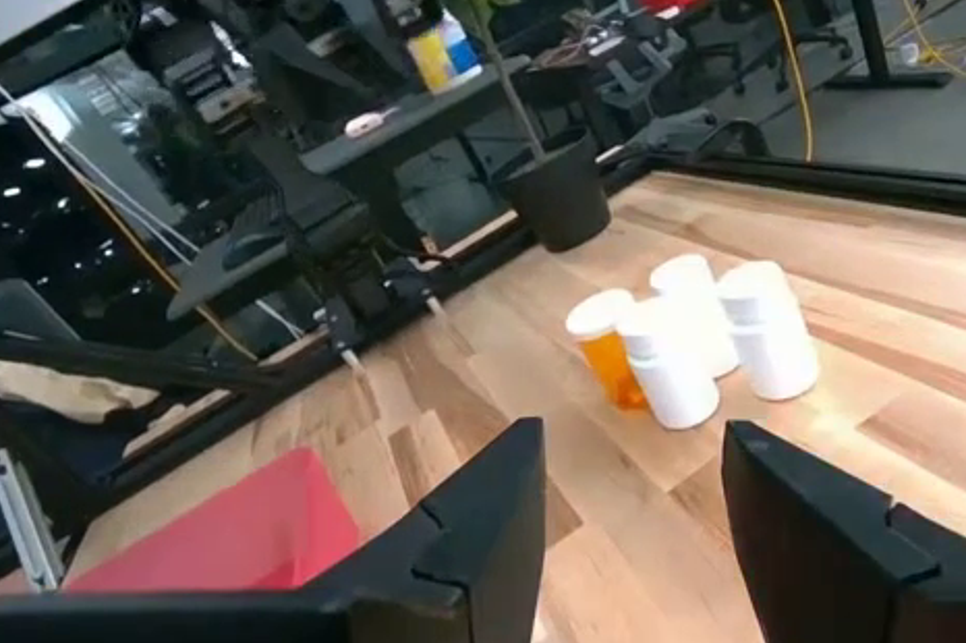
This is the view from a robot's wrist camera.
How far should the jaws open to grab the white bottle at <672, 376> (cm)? 3.3
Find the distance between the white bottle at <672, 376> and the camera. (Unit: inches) 14.8
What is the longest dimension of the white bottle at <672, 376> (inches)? 3.1
